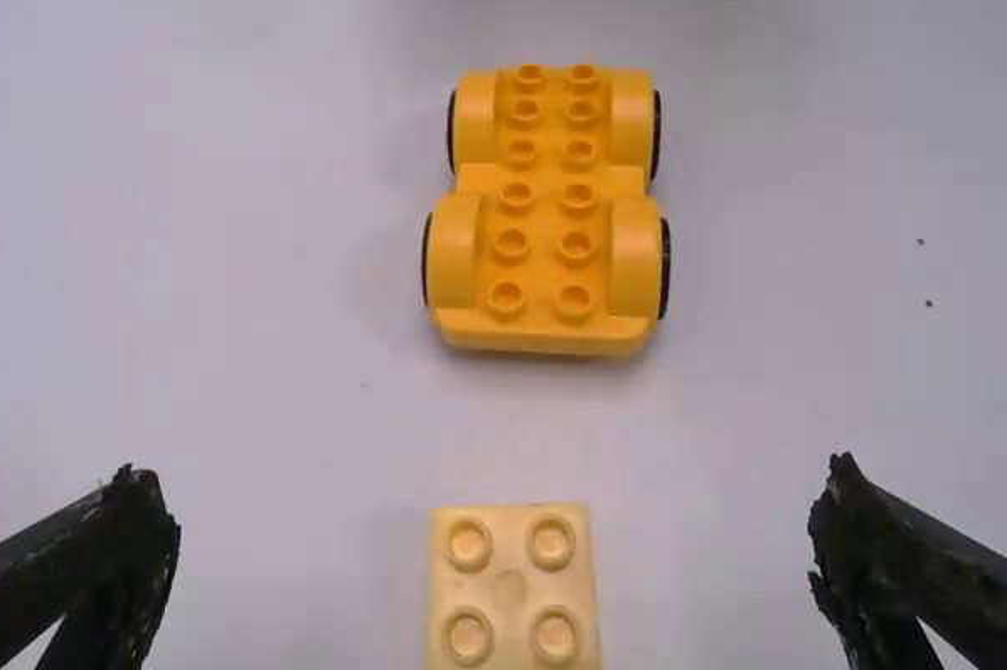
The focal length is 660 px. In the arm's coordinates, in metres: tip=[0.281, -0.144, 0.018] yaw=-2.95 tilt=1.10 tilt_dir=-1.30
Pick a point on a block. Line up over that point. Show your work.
Block: at (512, 591)
Going straight down, the gripper lands at: (514, 566)
Error right in the image ≈ 0.000 m
Error up in the image ≈ -0.004 m
Image right, in the arm's axes = (cos(yaw), sin(yaw)) = (cos(-2.95), sin(-2.95)) = (-0.982, -0.190)
Image up, in the arm's axes = (-sin(yaw), cos(yaw)) = (0.190, -0.982)
Move = error right · image right + error up · image up = 0.000 · (-0.982, -0.190) + (-0.004) · (0.190, -0.982) = (-0.001, 0.004) m
New position = tip + move = (0.281, -0.144) + (-0.001, 0.004) = (0.280, -0.140) m
Distance to move = √((-0.001)² + 0.004²) = 0.004 m
Lined up before moving (within 0.02 m)? 0.004 < 0.02, so yes
